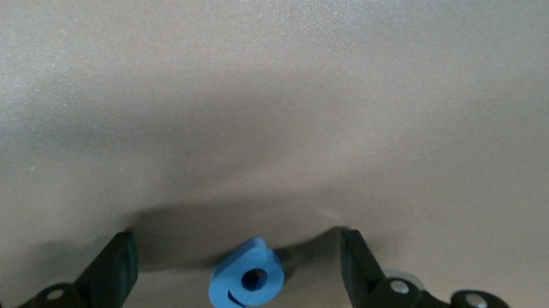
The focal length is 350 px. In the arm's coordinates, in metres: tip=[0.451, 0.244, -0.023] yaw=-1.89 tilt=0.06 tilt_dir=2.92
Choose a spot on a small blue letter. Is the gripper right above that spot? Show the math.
Small blue letter: pixel (247, 290)
Spot straight below the gripper: (239, 235)
Gap right in the image ≈ 0.004 m
Gap up in the image ≈ -0.011 m
Image right, in the arm's axes = (cos(yaw), sin(yaw)) = (cos(-1.89), sin(-1.89)) = (-0.314, -0.949)
Image up, in the arm's axes = (-sin(yaw), cos(yaw)) = (0.949, -0.314)
Move = gap right × image right + gap up × image up = 0.004 × (-0.314, -0.949) + (-0.011) × (0.949, -0.314) = (-0.012, 0.000) m
Goal = tip + move = (0.451, 0.244) + (-0.012, 0.000) = (0.439, 0.244) m
Distance to move = √((-0.012)² + 0.000²) = 0.012 m
Lined up (within 0.02 m)? 0.012 < 0.02, so yes
